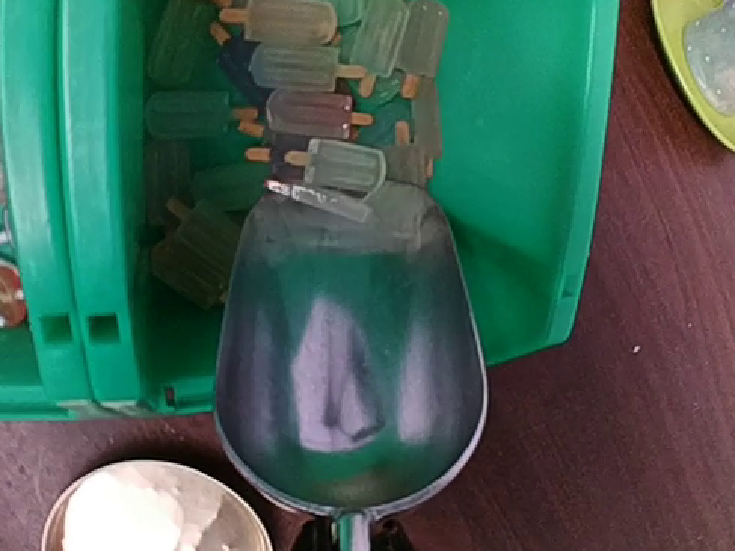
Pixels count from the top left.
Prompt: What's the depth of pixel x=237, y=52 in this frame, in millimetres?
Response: 145 mm

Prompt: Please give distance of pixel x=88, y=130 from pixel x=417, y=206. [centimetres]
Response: 9.2 cm

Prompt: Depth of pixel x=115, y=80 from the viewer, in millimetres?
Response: 77 mm

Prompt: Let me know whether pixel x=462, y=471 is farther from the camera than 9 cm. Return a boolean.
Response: true

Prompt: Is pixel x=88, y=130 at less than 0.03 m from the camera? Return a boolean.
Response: false

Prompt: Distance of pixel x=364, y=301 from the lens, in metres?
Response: 0.121 m

